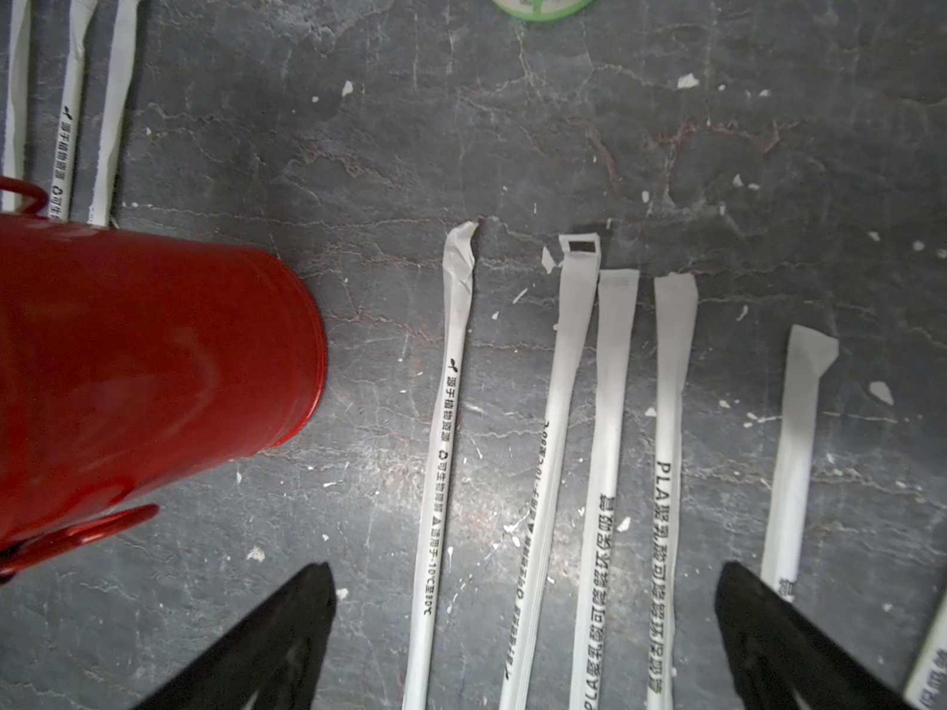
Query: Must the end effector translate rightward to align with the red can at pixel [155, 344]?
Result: no
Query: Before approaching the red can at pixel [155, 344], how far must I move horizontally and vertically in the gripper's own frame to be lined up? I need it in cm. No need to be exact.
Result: left by 11 cm, up by 4 cm
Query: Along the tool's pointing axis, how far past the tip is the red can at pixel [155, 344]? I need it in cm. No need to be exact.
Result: around 4 cm
